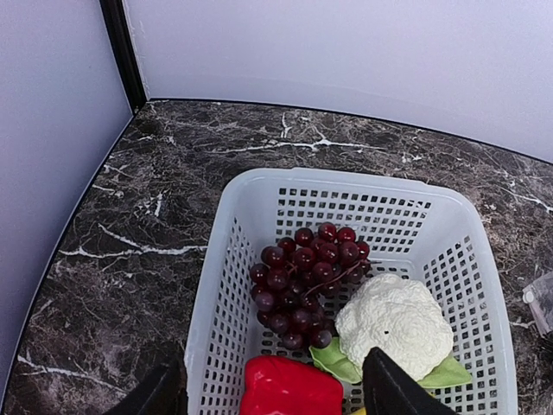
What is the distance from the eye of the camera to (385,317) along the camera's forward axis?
23.0 cm

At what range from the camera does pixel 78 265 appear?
33.0 cm

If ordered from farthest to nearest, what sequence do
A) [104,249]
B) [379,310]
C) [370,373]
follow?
[104,249] > [379,310] > [370,373]

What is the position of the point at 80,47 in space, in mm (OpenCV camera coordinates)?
(-316, -269, 378)

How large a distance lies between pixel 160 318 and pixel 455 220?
340 mm

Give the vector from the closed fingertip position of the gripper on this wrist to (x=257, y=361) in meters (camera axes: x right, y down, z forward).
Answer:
(-0.012, 0.068, 0.124)

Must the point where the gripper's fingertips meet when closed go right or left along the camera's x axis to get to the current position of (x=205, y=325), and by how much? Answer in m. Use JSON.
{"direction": "left", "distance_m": 0.048}

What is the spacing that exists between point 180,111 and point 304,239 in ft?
1.190

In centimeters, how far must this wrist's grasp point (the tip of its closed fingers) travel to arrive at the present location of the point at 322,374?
15.7

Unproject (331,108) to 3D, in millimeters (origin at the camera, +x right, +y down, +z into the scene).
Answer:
(120, -193, 542)

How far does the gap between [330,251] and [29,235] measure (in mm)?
411

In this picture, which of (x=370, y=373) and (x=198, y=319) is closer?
(x=370, y=373)

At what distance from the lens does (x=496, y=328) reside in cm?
19.2

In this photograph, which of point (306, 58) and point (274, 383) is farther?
point (306, 58)

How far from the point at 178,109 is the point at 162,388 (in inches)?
20.84

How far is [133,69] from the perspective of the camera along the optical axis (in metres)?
0.512

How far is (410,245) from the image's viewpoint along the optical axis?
32.3 cm

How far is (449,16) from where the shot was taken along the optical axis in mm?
350

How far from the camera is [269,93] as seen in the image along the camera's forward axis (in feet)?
1.773

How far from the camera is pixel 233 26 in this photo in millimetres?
437

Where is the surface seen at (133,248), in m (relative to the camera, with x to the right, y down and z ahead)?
(-0.173, 0.051, 0.349)

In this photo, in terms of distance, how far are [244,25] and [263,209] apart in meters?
0.339

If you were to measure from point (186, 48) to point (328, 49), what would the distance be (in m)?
0.258

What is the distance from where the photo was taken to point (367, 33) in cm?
41.2

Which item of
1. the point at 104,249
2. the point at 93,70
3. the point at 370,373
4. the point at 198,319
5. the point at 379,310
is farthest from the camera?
the point at 93,70

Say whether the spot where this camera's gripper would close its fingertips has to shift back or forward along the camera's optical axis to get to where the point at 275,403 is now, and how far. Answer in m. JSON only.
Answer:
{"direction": "forward", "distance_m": 0.100}

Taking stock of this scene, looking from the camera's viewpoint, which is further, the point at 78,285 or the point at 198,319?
the point at 78,285
